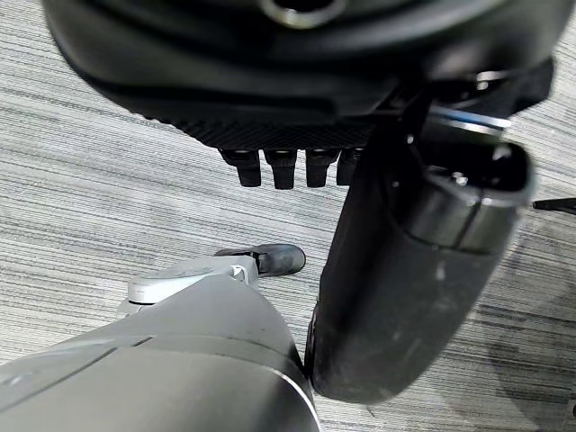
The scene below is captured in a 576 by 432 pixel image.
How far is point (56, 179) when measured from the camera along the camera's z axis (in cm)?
51.7

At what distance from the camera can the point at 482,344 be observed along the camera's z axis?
2.109 feet

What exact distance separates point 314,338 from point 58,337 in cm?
66.9

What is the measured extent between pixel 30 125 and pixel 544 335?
1213mm

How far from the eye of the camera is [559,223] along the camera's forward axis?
670 millimetres

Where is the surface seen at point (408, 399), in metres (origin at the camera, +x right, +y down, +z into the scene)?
(0.237, 0.389, 0.617)

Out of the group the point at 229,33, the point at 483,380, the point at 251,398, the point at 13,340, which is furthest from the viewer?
the point at 483,380

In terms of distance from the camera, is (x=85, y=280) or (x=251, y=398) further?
(x=85, y=280)

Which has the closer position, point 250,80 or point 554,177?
point 250,80

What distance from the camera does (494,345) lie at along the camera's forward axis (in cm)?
64.7

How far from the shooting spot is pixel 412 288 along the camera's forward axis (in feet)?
0.173

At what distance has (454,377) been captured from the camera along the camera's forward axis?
0.633 m

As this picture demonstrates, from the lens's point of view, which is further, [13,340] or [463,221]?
[13,340]

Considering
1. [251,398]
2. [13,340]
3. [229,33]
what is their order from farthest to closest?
1. [13,340]
2. [251,398]
3. [229,33]

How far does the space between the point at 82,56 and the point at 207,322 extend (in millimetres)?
98

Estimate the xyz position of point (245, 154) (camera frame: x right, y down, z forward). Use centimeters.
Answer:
(-2.5, -3.2, 11.9)

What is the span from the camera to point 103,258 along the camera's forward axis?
0.530 m

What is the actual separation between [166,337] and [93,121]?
61.0 centimetres

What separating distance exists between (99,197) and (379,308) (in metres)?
0.630

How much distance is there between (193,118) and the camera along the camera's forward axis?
6.5 centimetres

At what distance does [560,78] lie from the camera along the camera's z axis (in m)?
0.668

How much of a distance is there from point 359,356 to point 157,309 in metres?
0.108

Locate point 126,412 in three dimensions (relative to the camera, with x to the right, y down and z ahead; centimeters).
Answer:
(-4.4, 4.6, 6.7)
